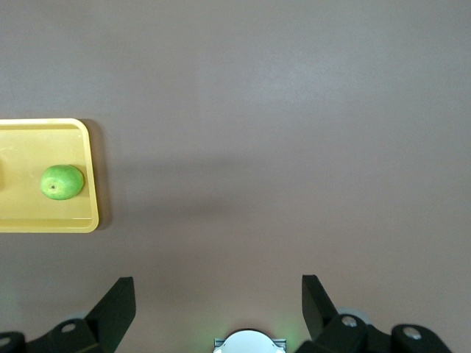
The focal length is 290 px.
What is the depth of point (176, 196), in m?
0.660
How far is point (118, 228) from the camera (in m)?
0.685
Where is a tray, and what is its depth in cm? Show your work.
Pixel: (34, 145)
Edge pixels: (49, 118), (49, 232)
Size in the image = 232 − 118 = 114 px
Physical size ≈ 26.4 cm
Distance from the camera = focal length × physical size / size in the image = 290 × 26.4 / 114 = 67.2 cm
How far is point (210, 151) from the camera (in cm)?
63.1
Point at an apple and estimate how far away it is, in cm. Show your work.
Pixel: (62, 182)
Edge pixels: (62, 165), (62, 199)
Size in the image = 199 − 165 = 34 px
Physical size ≈ 7.5 cm
Distance from the camera = focal length × physical size / size in the image = 290 × 7.5 / 34 = 64.0 cm
